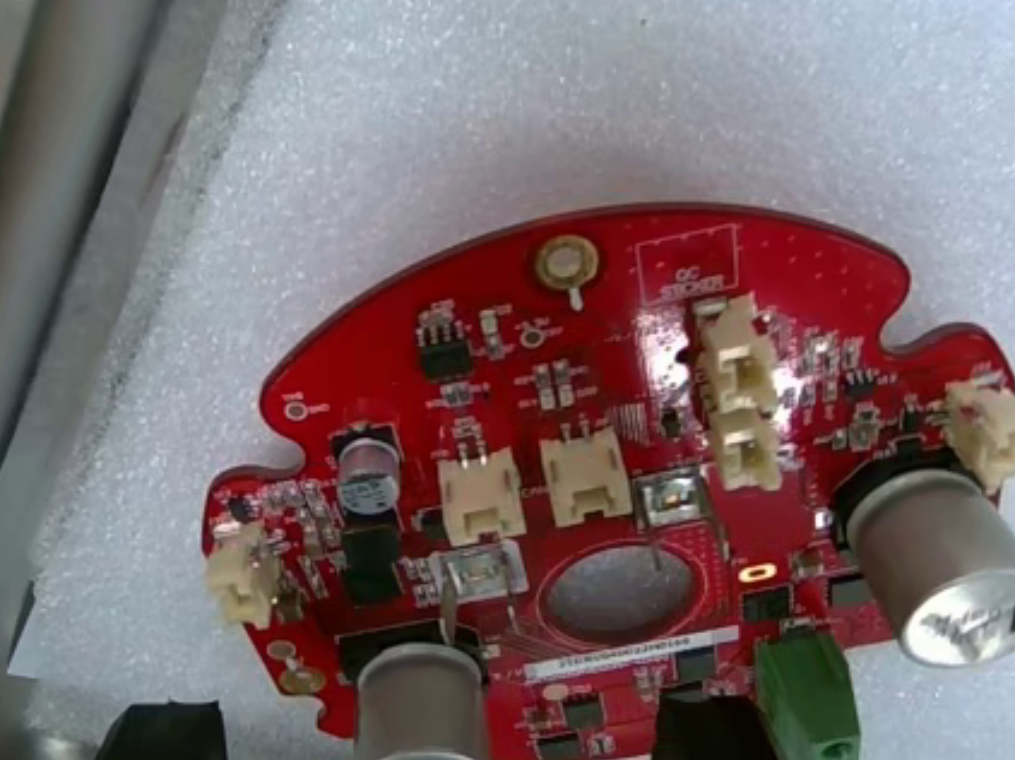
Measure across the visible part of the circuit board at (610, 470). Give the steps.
Physical size ≈ 7.9 cm
Edges: (254, 638), (881, 344)
Size in pixels = √((881 - 254)² + (638 - 344)²) = 693 px
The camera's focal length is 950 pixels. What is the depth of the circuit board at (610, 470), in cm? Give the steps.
Depth = focal length × physical size / size in pixels = 950 × 7.9 / 693 = 10.8 cm
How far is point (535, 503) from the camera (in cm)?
10.5
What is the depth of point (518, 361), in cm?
9.5
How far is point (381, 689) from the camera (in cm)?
11.3
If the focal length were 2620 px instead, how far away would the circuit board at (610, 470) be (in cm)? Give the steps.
Depth = focal length × physical size / size in pixels = 2620 × 7.9 / 693 = 29.9 cm
